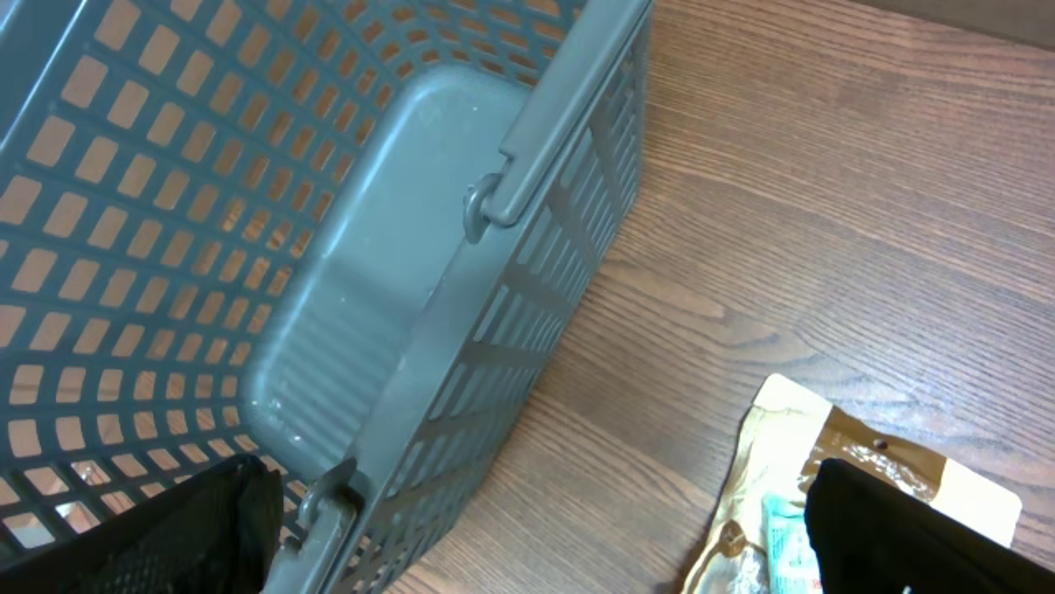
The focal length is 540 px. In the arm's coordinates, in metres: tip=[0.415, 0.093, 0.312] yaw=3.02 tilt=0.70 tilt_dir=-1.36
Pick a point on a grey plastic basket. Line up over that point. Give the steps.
Grey plastic basket: at (320, 180)
Spot straight below the gripper: (638, 428)
Offset right in the picture ≈ -0.245 m
Offset up in the picture ≈ 0.195 m
Picture right, in the arm's axes = (cos(yaw), sin(yaw)) = (cos(3.02), sin(3.02)) = (-0.993, 0.121)
Picture up, in the arm's axes = (-sin(yaw), cos(yaw)) = (-0.121, -0.993)
Move = offset right * picture right + offset up * picture up = -0.245 * (-0.993, 0.121) + 0.195 * (-0.121, -0.993) = (0.220, -0.223) m
Target = tip + move = (0.415, 0.093) + (0.220, -0.223) = (0.635, -0.130) m
Length of the move = sqrt(0.220^2 + (-0.223)^2) = 0.313 m
Lined up before moving (within 0.02 m)? 0.313 >= 0.02, so no
